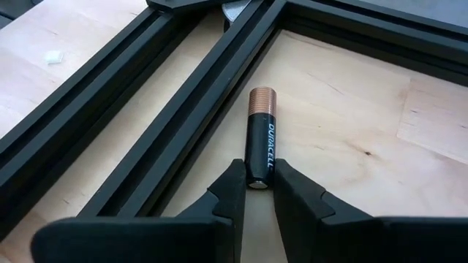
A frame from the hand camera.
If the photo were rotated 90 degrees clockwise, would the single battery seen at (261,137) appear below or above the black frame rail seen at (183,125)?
below
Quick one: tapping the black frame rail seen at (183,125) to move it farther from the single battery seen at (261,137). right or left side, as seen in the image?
right
